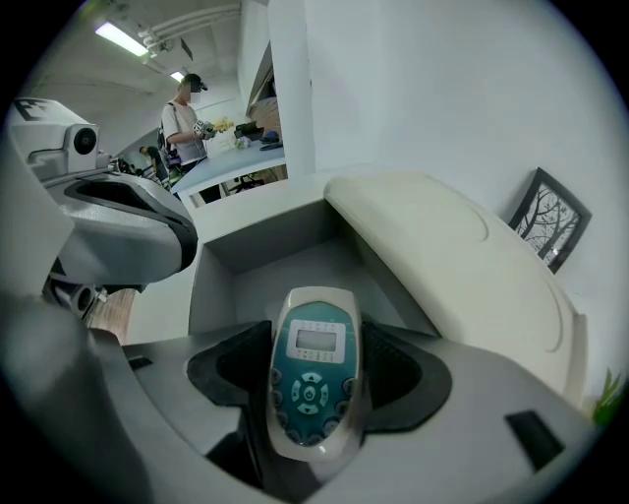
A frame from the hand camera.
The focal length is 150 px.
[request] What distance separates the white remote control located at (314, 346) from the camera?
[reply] around 3.0 inches
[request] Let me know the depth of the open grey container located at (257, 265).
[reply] around 6.1 inches
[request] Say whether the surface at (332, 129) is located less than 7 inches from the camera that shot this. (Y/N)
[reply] N
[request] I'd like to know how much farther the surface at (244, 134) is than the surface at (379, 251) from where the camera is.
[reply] around 64.4 inches
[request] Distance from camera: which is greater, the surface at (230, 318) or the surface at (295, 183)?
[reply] the surface at (295, 183)
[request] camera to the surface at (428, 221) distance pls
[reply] around 3.6 inches
